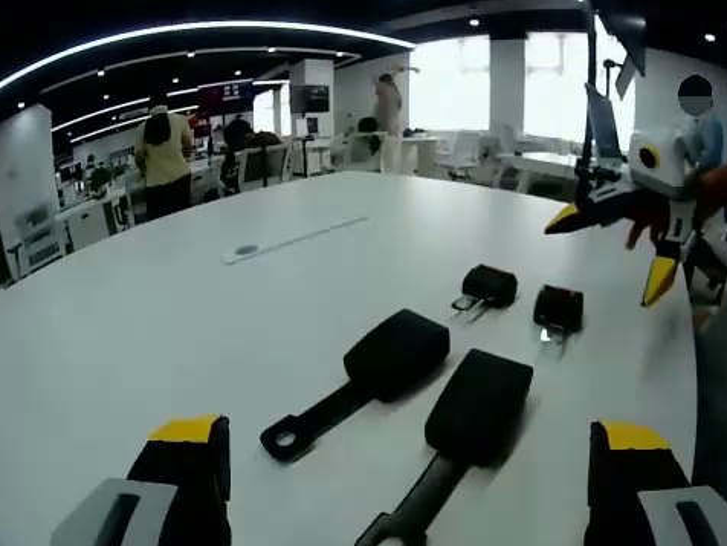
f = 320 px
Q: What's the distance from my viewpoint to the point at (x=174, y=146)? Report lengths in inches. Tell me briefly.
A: About 66.5 inches from the camera.
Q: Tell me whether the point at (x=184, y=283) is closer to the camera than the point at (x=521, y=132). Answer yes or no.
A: Yes
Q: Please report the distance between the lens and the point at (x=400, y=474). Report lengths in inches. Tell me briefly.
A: Around 6.8 inches.
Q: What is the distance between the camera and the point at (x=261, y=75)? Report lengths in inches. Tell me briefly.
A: Its depth is about 227.1 inches.
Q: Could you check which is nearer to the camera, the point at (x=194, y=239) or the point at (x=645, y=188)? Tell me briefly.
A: Looks like the point at (x=645, y=188).
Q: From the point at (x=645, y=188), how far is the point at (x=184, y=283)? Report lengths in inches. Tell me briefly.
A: Just about 23.7 inches.
